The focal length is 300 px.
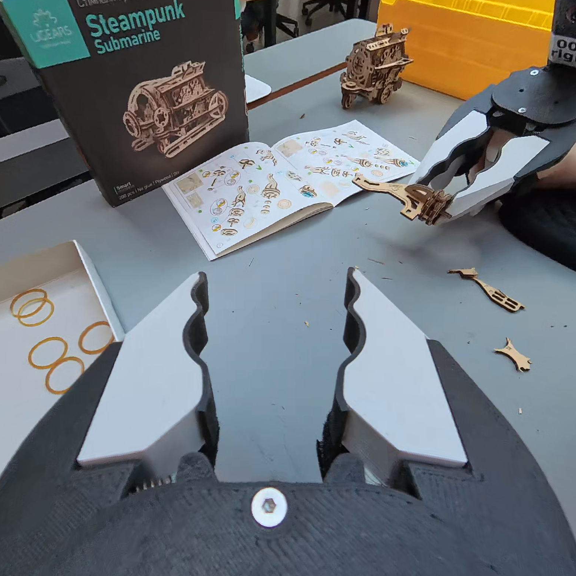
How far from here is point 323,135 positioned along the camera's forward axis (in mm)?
429

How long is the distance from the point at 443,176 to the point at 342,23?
2.184ft

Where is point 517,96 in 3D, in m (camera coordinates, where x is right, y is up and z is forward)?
(0.199, 0.166, 0.273)

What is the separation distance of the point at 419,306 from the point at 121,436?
0.848 feet

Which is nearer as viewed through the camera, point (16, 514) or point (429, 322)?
point (16, 514)

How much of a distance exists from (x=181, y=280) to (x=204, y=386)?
0.725 ft

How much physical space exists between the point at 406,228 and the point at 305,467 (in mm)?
256

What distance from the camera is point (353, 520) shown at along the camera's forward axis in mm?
47

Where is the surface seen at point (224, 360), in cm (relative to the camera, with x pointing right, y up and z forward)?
(-5.1, -5.8, 23.4)

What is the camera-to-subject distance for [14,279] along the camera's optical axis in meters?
0.252

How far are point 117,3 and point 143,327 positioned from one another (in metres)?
0.289

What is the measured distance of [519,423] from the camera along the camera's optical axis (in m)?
0.215

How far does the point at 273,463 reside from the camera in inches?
7.62

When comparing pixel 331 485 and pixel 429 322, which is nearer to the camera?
pixel 331 485

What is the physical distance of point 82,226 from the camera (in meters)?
0.317

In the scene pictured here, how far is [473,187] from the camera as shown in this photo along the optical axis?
25.8 cm

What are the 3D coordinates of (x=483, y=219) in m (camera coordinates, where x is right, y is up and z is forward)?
(0.215, 0.075, 0.341)

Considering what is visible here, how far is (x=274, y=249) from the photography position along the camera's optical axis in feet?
1.005

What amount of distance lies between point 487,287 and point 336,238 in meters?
0.146

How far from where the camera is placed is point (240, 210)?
1.062ft
